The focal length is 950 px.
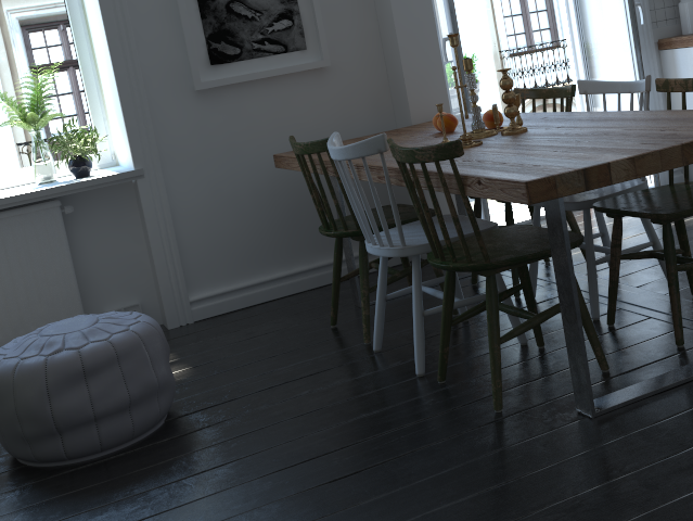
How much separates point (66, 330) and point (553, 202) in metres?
1.69

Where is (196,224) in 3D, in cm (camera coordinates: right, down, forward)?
(-71, -18, 458)

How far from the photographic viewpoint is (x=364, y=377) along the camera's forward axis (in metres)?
3.40

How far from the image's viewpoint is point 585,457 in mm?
2484

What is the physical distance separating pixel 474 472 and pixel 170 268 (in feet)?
7.79

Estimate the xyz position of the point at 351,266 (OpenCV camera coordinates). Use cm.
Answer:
(3, 2, 427)

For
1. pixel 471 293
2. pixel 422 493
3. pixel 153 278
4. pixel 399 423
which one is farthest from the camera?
pixel 153 278

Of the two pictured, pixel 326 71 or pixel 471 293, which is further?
pixel 326 71

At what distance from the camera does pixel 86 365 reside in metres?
3.08

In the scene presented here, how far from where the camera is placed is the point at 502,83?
3.51 meters

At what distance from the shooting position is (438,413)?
9.72 ft

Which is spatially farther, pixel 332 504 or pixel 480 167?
pixel 480 167

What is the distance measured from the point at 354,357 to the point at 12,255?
5.60ft

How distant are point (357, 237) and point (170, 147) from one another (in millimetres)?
1226

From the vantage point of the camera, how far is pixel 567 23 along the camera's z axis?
5.77 metres

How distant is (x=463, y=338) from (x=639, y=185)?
2.88ft

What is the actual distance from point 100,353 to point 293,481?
818mm

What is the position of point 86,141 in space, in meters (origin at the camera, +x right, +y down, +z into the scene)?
(-1.21, -0.56, 4.48)

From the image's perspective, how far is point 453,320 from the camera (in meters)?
3.15

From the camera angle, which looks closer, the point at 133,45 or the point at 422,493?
the point at 422,493

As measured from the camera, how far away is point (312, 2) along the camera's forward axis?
460 cm

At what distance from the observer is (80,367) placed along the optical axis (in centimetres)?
307

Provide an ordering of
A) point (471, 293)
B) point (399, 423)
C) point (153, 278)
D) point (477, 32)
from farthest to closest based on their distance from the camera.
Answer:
point (477, 32)
point (153, 278)
point (471, 293)
point (399, 423)
